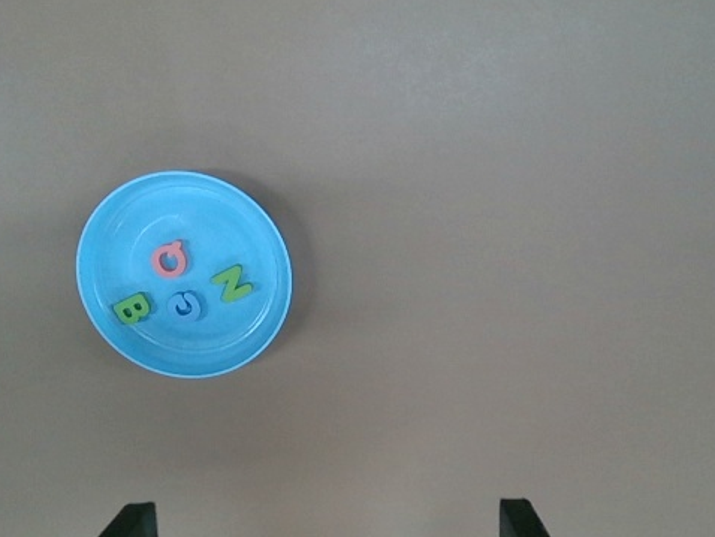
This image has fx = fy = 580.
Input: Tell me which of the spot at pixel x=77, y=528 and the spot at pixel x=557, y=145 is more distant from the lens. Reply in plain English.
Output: The spot at pixel x=77, y=528, by depth.
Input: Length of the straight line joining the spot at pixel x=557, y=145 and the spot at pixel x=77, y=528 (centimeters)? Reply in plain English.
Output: I'd say 64.7 cm.
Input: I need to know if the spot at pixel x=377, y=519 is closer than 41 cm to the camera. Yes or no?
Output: No
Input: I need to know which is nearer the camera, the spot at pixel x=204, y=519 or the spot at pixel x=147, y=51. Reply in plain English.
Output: Going with the spot at pixel x=147, y=51.
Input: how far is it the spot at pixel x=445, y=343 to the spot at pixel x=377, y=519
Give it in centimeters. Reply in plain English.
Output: approx 22.1 cm
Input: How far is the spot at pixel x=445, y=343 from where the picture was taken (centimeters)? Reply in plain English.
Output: The spot at pixel x=445, y=343 sits about 58.4 cm away.
